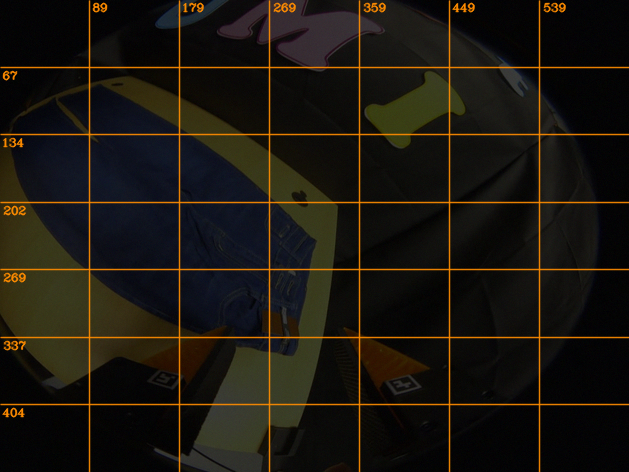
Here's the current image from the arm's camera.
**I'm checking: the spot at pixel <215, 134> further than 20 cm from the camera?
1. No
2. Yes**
2. Yes

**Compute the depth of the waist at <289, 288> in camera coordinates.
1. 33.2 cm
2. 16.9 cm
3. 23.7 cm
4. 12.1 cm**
1. 33.2 cm

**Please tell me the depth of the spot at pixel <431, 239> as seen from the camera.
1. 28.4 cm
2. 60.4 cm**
2. 60.4 cm

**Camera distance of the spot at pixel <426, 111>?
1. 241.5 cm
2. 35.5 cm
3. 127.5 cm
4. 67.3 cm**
2. 35.5 cm

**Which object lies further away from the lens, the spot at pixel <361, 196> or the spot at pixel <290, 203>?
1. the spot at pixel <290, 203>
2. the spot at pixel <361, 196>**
2. the spot at pixel <361, 196>

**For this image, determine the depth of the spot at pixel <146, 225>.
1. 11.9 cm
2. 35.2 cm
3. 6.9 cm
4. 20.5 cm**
4. 20.5 cm

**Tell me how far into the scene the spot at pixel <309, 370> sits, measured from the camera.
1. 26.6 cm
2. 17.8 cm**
1. 26.6 cm

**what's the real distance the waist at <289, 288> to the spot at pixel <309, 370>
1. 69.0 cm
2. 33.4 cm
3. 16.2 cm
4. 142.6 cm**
3. 16.2 cm

